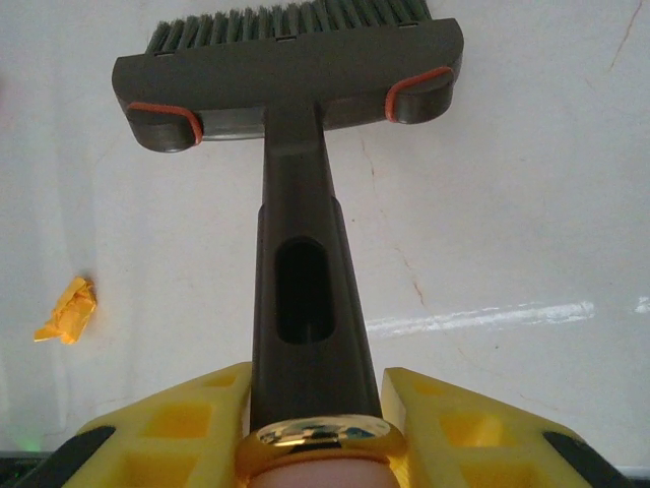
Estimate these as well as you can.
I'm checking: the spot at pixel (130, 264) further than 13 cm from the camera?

yes

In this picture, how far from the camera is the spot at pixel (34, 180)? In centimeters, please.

approximately 32.1 cm

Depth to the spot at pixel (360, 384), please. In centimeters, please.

approximately 7.7 cm

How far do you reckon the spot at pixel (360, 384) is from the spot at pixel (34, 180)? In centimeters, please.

approximately 35.3 cm

